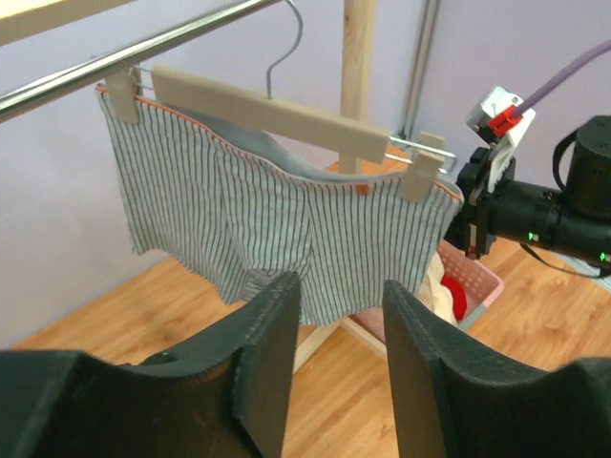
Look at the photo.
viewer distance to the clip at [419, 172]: 29 cm.
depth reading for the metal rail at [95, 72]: 20 cm.
